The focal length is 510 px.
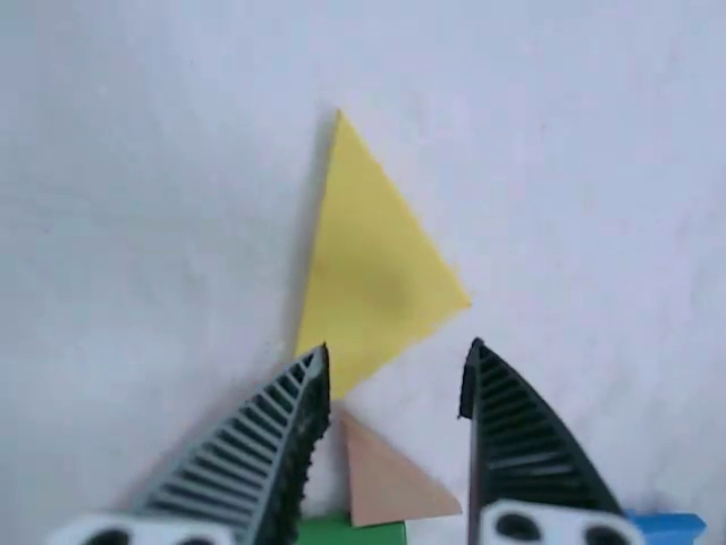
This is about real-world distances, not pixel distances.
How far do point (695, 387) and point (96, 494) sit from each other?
0.184 m

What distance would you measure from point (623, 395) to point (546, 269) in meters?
0.045

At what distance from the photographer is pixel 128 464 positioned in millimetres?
153

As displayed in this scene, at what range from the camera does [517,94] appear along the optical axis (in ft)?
0.494

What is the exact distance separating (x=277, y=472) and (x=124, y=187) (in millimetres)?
101

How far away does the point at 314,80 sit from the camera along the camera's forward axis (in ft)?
0.488

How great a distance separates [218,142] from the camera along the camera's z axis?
14.9 cm

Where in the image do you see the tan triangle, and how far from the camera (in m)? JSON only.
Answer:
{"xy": [386, 483], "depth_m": 0.146}

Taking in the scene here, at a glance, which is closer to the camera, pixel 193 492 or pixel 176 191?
pixel 193 492

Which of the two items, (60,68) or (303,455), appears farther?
(60,68)

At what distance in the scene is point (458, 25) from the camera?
149 mm

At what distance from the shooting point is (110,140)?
14.8 cm

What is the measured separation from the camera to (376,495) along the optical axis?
145 mm

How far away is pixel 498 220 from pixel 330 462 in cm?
8.8

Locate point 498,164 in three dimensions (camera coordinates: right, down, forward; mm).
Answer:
(40, -32, 151)

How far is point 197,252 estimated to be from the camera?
0.150 meters

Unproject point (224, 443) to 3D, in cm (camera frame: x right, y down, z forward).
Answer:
(-2.5, 3.0, 9.1)

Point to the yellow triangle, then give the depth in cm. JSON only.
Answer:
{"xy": [374, 266], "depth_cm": 14.4}
